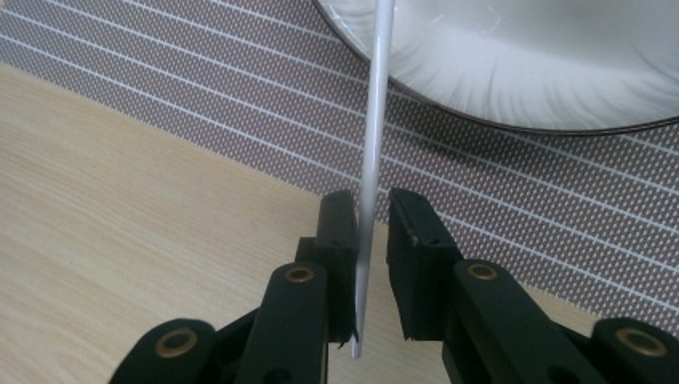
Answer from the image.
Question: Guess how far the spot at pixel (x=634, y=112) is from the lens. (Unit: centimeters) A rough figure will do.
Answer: The depth is 10 centimeters.

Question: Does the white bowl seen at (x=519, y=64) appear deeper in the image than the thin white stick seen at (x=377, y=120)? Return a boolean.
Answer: True

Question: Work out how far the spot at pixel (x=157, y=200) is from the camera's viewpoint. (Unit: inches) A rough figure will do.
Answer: 6 inches from the camera.

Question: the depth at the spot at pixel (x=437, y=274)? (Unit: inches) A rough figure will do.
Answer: The camera is 3 inches from the spot at pixel (x=437, y=274).

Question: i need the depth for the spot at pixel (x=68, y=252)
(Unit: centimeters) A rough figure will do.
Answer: Close to 17 centimeters.

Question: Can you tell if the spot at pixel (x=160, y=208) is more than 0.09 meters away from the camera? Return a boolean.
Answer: True

